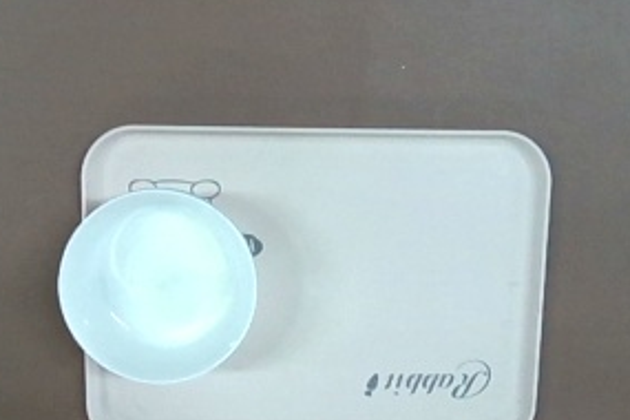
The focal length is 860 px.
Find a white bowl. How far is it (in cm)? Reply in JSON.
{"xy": [158, 268], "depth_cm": 54.9}
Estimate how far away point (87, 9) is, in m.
0.541
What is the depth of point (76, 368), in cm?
57.8
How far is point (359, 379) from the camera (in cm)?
58.5
